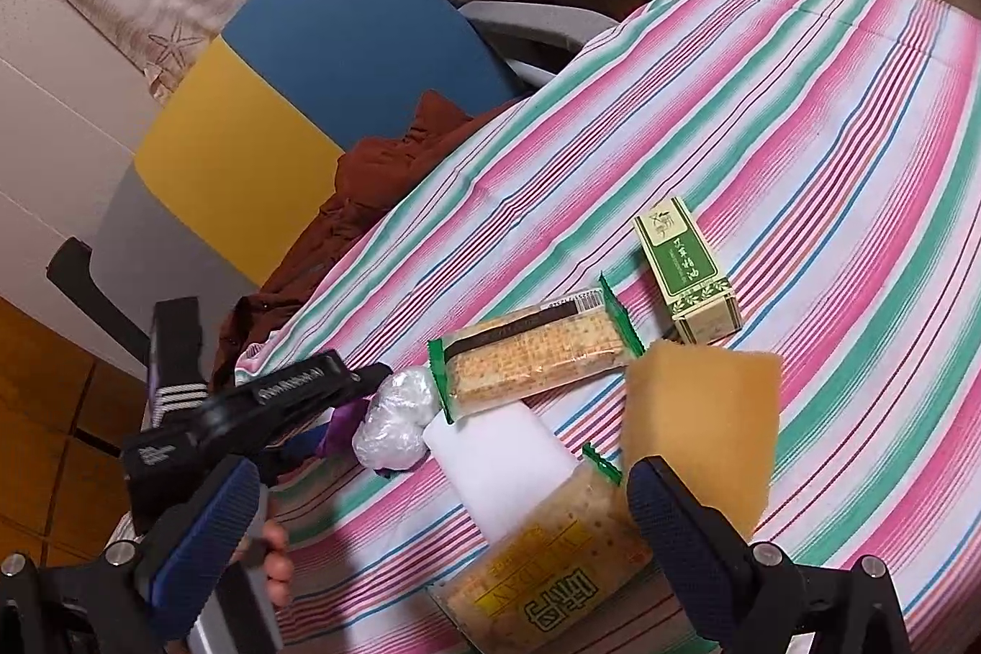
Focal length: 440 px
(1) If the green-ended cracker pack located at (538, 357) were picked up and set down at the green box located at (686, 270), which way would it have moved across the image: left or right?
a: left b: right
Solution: b
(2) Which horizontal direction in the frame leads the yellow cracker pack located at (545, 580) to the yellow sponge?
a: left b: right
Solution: b
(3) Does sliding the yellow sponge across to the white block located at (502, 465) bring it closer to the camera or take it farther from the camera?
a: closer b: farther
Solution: b
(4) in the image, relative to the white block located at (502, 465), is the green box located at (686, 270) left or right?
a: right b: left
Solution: a
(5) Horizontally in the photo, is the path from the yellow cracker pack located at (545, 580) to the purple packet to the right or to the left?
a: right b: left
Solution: b
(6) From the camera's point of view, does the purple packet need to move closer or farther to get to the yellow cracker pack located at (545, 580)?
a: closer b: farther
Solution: a
